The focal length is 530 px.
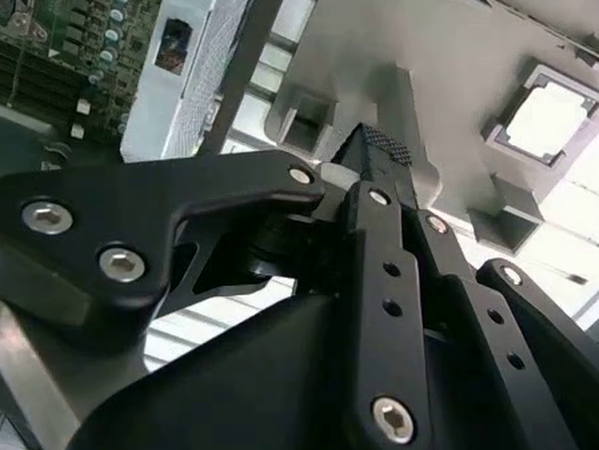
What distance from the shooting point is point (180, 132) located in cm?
23.7

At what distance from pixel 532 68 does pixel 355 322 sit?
307 millimetres

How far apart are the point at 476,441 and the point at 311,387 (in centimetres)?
2.6

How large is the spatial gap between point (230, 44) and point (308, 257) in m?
0.214

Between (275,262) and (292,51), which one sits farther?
(292,51)

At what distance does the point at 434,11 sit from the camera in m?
0.322

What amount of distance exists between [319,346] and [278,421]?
17 mm

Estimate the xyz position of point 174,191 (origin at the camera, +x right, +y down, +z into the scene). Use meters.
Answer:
(-0.022, -0.006, 0.095)

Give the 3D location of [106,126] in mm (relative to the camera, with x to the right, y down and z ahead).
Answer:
(-137, -70, 380)

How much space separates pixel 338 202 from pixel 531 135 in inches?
10.81

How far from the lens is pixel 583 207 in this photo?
40.3cm

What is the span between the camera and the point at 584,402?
9.9 centimetres

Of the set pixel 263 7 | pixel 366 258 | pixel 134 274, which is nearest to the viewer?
pixel 134 274

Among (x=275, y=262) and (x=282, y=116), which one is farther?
(x=282, y=116)

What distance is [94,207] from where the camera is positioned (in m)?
0.083

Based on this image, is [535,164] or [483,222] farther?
[483,222]

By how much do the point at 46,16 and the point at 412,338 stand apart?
345mm

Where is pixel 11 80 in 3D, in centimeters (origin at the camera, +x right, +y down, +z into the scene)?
(-19.6, -9.8, 36.5)

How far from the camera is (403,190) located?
14.3 cm

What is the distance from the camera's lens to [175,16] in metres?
0.180

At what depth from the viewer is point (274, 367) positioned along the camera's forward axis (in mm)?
77

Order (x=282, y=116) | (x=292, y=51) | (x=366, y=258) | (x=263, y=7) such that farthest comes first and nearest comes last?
(x=282, y=116) > (x=292, y=51) > (x=263, y=7) > (x=366, y=258)

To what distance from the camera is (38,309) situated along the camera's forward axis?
0.242ft
